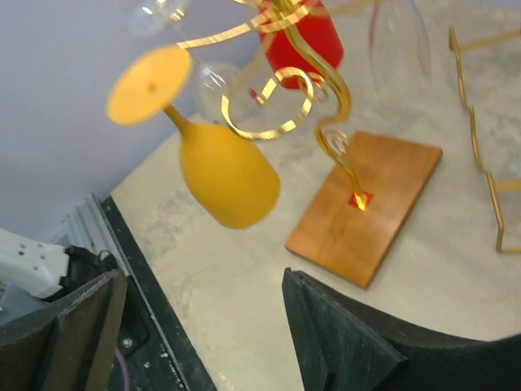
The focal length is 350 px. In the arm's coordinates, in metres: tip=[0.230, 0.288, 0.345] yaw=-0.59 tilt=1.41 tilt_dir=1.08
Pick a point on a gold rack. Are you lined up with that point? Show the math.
Gold rack: pixel (505, 186)
Going straight down, the gripper lands at: (353, 366)
Offset right in the image: about 0.212 m
Offset up in the image: about 0.181 m
Image right, in the arm's axes = (cos(yaw), sin(yaw)) = (cos(-0.59), sin(-0.59)) = (0.831, -0.556)
Image up, in the arm's axes = (-sin(yaw), cos(yaw)) = (0.556, 0.831)
Move = offset right * image right + offset up * image up = 0.212 * (0.831, -0.556) + 0.181 * (0.556, 0.831) = (0.277, 0.033) m
Target = tip + move = (0.230, 0.288) + (0.277, 0.033) = (0.507, 0.321) m
Length of the move = sqrt(0.277^2 + 0.033^2) = 0.279 m
Lined up (within 0.02 m)? 0.279 >= 0.02, so no
